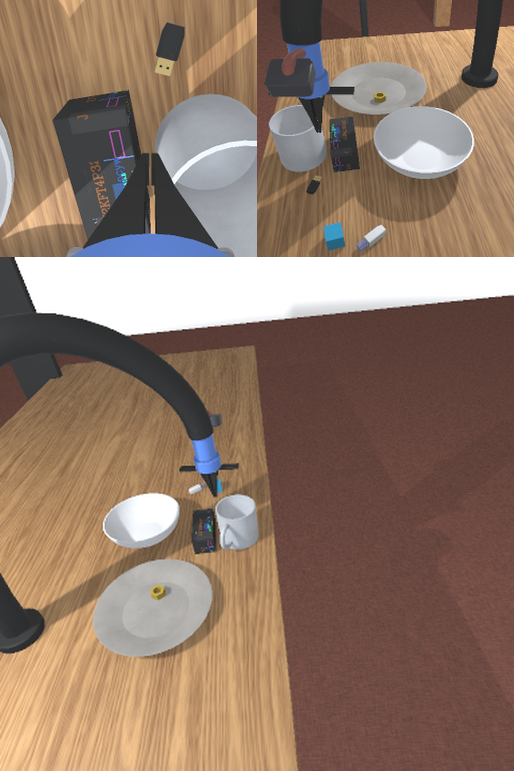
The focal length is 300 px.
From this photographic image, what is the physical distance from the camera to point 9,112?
0.805 ft

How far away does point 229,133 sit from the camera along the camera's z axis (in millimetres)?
161

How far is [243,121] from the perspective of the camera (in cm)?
17.7

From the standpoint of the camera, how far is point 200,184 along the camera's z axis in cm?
25.8

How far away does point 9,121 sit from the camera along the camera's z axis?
9.78 inches

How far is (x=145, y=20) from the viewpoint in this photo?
0.213m
